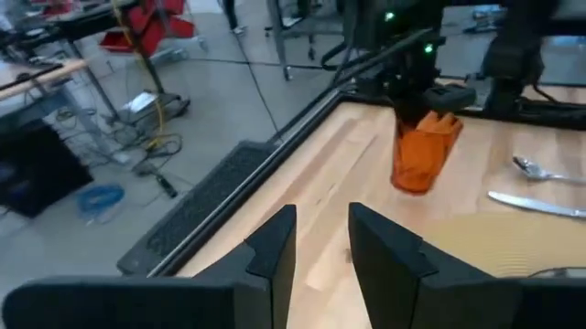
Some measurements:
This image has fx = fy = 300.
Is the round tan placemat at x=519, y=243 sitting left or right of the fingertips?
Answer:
right
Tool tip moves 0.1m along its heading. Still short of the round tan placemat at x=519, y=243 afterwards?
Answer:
yes
